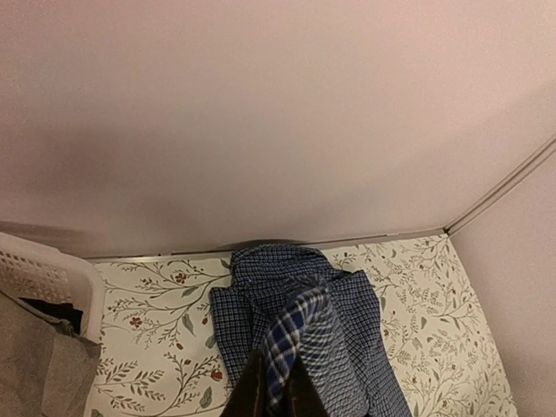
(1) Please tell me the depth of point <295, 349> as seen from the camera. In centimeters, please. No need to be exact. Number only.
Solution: 8
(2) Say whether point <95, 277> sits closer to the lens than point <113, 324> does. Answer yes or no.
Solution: yes
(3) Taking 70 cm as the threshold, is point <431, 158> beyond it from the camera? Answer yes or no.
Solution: no
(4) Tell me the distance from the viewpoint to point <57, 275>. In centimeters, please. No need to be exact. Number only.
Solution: 26
